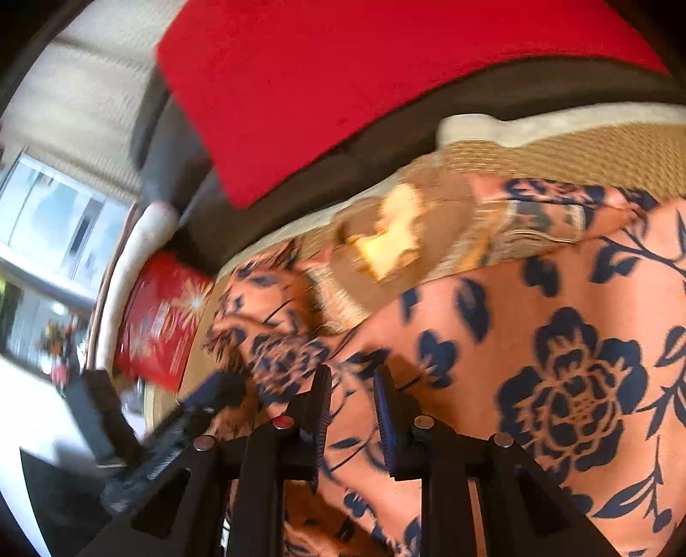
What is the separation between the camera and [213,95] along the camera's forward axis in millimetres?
285

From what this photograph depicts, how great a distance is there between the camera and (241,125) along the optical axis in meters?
0.309

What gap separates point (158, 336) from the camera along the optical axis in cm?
50.2

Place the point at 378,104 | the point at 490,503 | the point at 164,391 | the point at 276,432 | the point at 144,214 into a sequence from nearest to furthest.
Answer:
the point at 490,503
the point at 276,432
the point at 378,104
the point at 144,214
the point at 164,391

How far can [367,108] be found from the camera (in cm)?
23.6

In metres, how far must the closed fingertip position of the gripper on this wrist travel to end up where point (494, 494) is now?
0.092

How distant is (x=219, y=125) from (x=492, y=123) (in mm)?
392

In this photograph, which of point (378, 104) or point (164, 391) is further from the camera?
point (164, 391)

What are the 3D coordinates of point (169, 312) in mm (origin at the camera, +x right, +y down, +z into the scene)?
(-417, 29, 521)

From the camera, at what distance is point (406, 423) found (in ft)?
0.258

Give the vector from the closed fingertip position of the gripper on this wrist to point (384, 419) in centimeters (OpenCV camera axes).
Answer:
(1.2, 0.4, -4.7)

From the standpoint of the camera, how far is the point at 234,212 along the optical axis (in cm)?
44.0

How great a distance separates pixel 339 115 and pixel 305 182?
0.115 m

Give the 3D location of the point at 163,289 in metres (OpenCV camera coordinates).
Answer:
(-0.430, -0.026, 0.511)

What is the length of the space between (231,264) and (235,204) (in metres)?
0.148

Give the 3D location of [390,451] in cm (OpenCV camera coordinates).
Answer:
(1.3, 4.5, 6.9)

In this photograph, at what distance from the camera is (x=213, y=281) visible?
23.49 inches

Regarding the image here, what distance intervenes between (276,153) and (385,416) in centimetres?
36.6

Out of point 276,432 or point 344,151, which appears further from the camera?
point 344,151

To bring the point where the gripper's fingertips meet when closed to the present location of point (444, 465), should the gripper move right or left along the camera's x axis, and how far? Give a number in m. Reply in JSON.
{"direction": "right", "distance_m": 0.025}

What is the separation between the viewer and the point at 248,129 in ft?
1.019

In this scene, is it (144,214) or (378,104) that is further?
(144,214)

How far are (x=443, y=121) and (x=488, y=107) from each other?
2.07 inches

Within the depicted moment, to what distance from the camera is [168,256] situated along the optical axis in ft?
1.721

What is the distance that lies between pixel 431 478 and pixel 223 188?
1.646 ft

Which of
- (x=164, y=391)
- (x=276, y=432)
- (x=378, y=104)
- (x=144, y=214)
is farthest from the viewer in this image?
(x=164, y=391)

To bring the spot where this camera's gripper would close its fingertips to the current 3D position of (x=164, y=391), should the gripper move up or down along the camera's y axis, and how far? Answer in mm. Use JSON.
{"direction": "down", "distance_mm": 225}
